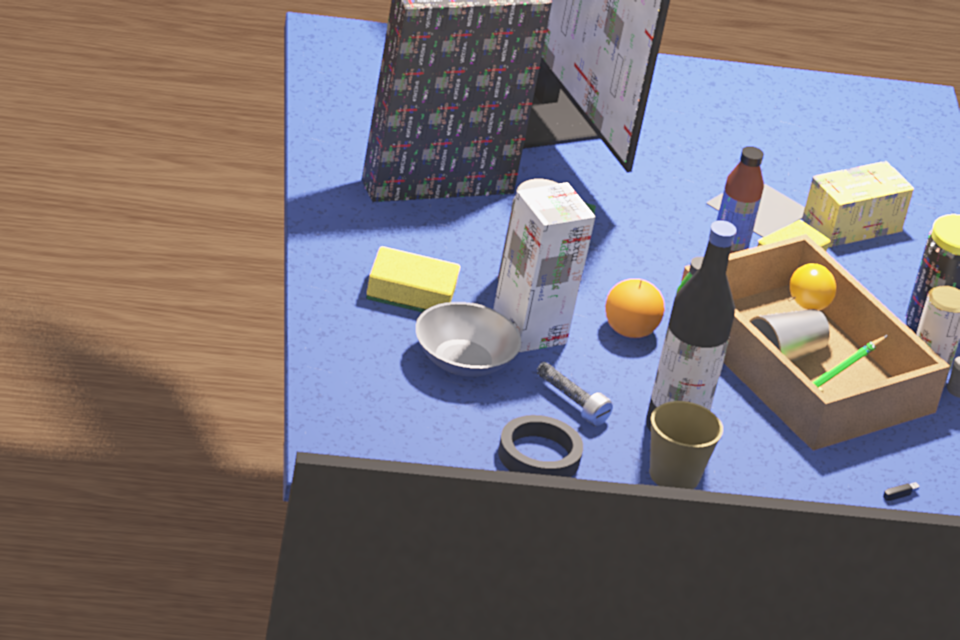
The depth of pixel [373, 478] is 4.07m.
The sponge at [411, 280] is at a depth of 4.58m.
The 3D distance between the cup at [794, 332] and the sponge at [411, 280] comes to 0.49m.
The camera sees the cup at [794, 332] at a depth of 4.57m.
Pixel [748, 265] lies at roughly 4.69m from the camera.
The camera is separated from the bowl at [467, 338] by 4.55m.
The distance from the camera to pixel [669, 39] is 6.92m.
